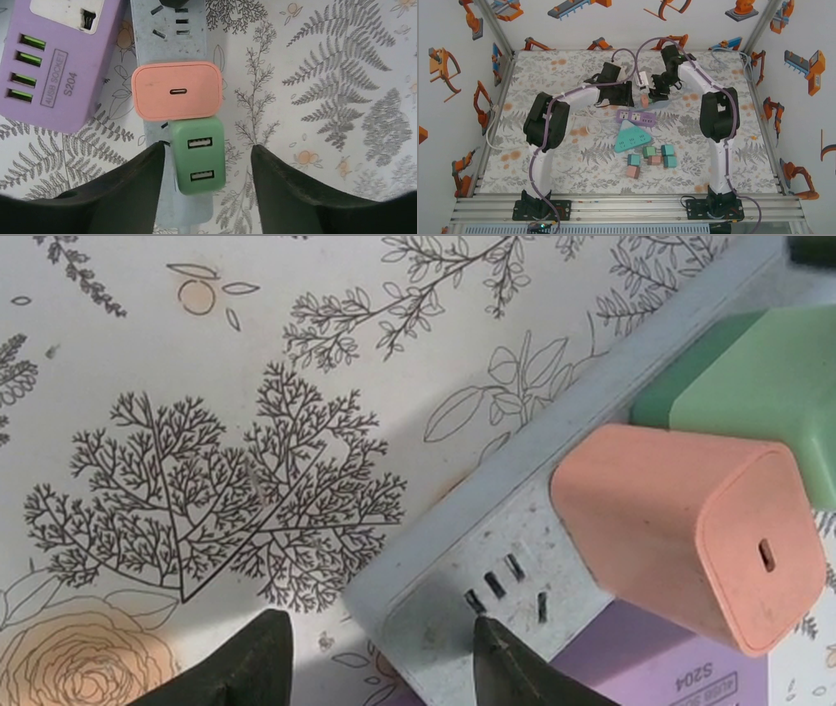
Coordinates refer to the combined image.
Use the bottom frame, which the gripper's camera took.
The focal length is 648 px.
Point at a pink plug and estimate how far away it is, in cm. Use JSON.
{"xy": [686, 537], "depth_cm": 11.6}
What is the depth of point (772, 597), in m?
0.13
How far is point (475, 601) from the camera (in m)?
0.15
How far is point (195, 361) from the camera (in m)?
0.14
